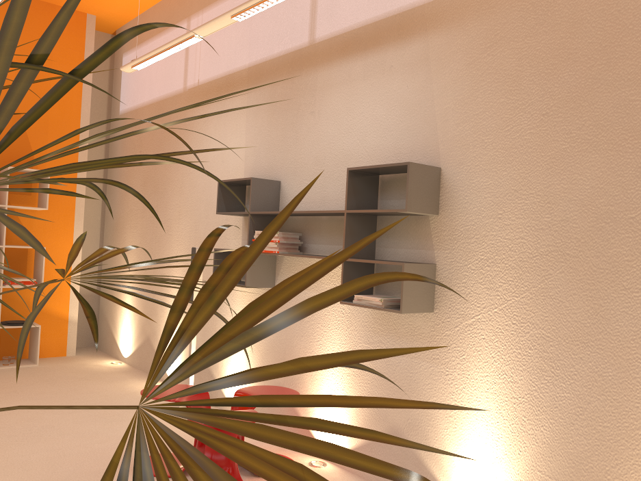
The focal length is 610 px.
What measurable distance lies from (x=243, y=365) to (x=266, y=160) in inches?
63.3

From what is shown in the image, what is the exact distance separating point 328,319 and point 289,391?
52 centimetres

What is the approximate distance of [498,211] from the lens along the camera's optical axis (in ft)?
9.87

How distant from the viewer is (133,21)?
272 inches

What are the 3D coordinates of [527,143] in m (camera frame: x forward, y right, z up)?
(2.90, 0.99, 0.47)

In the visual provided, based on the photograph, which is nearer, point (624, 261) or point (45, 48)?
point (45, 48)

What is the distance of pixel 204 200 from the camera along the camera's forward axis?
212 inches

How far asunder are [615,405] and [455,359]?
0.83 m

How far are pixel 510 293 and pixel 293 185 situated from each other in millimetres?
1924

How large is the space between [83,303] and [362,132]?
2.52 m

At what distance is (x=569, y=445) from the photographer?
8.76ft

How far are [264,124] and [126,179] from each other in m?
2.78

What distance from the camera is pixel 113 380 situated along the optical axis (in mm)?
5761

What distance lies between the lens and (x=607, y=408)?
255cm

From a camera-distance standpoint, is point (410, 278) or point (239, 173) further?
point (239, 173)

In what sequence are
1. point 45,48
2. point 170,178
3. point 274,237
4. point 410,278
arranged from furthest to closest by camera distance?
point 170,178 > point 274,237 > point 410,278 > point 45,48

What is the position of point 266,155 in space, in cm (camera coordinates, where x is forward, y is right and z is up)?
(464, -41, 65)

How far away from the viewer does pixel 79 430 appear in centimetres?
428

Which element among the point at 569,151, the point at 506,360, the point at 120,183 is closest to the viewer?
the point at 120,183

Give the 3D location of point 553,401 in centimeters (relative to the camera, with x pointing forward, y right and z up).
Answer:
(274, 105, -73)

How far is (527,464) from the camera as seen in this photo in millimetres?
2822

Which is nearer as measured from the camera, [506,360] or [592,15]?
[592,15]

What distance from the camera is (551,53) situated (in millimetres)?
2821
